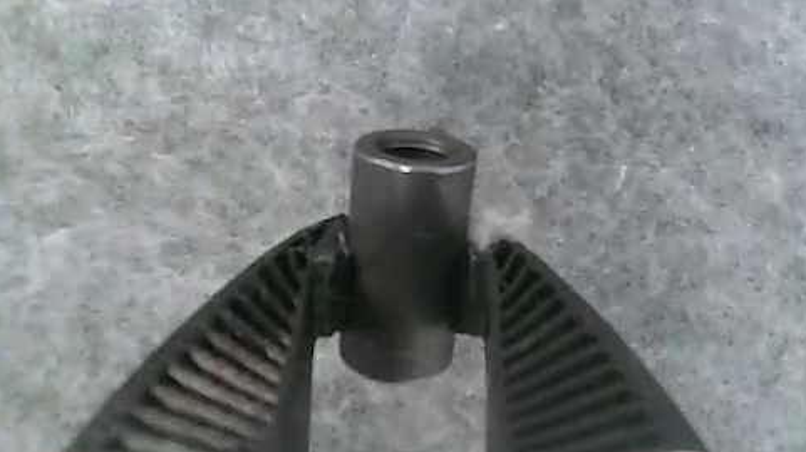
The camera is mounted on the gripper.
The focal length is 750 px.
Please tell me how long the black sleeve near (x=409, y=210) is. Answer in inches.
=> about 1.6 inches
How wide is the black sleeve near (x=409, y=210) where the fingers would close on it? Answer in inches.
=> about 0.8 inches
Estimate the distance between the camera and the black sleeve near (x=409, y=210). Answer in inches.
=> about 4.5 inches
